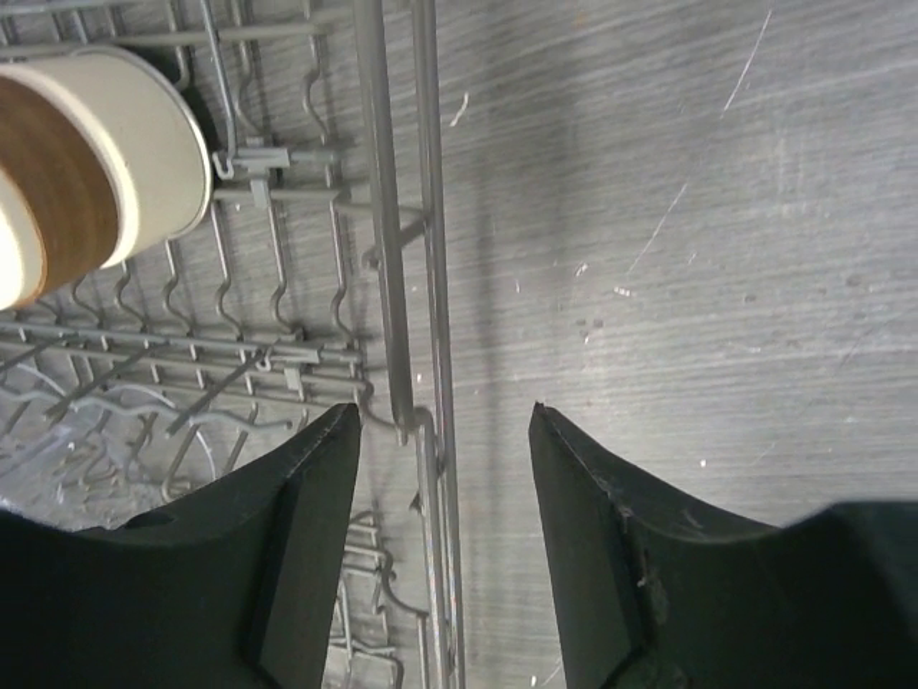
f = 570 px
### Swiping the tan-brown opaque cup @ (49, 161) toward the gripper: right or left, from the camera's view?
right

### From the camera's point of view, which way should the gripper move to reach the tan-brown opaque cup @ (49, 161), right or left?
left

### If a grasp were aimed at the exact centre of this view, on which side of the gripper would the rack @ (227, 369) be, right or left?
left

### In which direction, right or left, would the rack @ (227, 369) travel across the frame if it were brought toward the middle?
right

